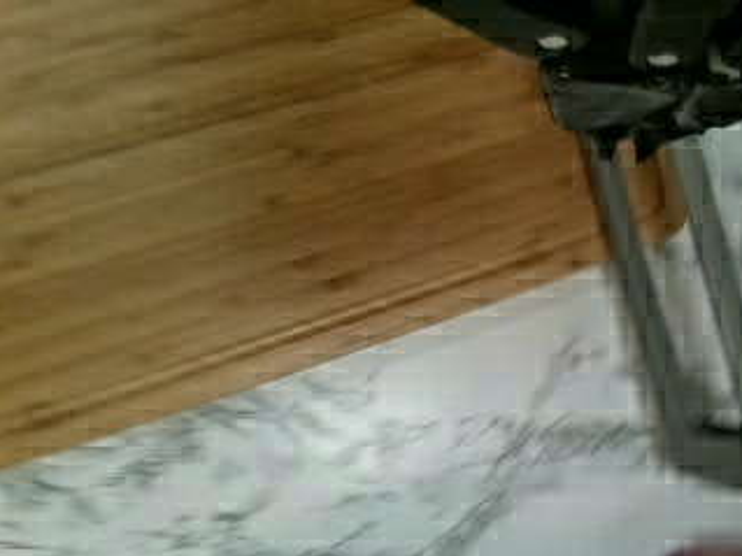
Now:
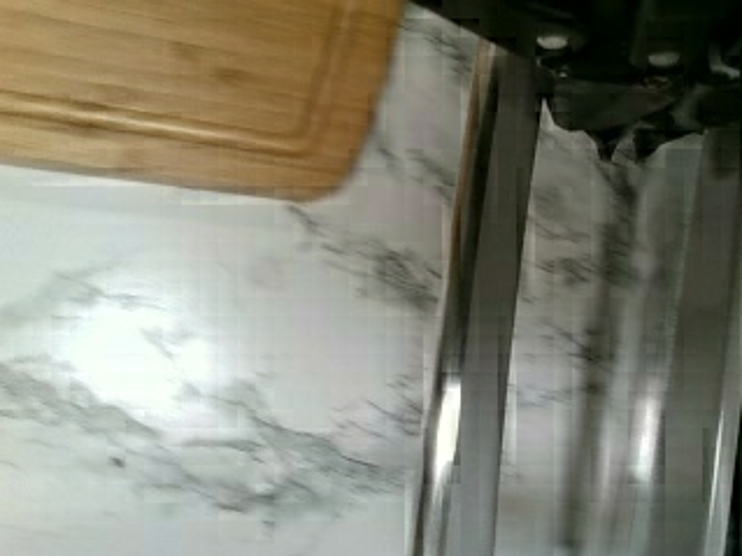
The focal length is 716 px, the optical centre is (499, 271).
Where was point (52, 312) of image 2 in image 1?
[559, 383]
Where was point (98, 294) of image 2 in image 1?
[579, 358]
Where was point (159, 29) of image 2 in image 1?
[544, 175]
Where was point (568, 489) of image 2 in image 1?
out of view
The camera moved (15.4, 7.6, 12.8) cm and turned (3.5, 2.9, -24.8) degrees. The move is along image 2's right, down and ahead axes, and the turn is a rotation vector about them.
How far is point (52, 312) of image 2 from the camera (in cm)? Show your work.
Match in image 1: (559, 383)
Lens distortion: small
Without the rotation = (559, 383) rotated by (-3.5, -2.9, 24.8) degrees = (462, 434)
Disparity in x = 462 - 52 = 410 px
Pixels from centre = 462 - 499 = -37 px
Depth = (focal length * move right - pixels from centre * move ahead) / disparity = (716 * 15.4 - (-37) * 12.8) / 410 = (11026.4 - (-473.6)) / 410 = 11500 / 410 = 28.0 cm
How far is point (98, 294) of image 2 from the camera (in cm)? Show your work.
Match in image 1: (579, 358)
Lens distortion: small
Without the rotation = (579, 358) rotated by (-3.5, -2.9, 24.8) degrees = (491, 419)
Disparity in x = 491 - 98 = 393 px
Pixels from centre = 491 - 499 = -8 px
Depth = (focal length * move right - pixels from centre * move ahead) / disparity = (716 * 15.4 - (-8) * 12.8) / 393 = (11026.4 - (-102.4)) / 393 = 11128.8 / 393 = 28.3 cm
